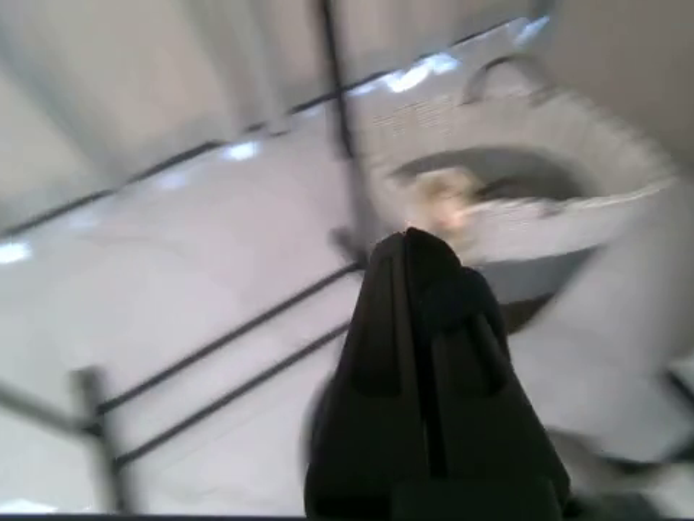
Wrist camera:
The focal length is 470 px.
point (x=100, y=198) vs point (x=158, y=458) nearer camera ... point (x=158, y=458)
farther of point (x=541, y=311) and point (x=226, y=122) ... point (x=226, y=122)
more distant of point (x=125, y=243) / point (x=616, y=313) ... point (x=125, y=243)
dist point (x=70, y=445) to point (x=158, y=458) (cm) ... 22
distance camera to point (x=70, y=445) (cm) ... 108
